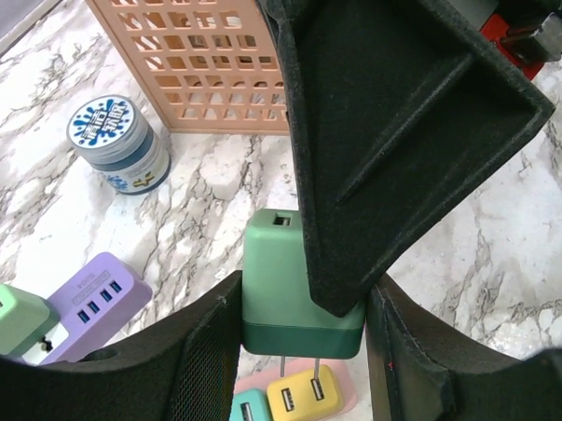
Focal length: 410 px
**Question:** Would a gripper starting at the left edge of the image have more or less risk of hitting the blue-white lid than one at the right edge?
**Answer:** more

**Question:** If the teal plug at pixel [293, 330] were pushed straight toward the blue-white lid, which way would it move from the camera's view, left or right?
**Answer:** left

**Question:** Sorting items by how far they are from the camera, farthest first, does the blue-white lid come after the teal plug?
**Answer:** no

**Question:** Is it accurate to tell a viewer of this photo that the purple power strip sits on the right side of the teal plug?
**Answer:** no

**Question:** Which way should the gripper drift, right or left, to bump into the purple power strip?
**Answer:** left

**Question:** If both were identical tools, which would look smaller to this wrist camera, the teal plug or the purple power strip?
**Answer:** the purple power strip

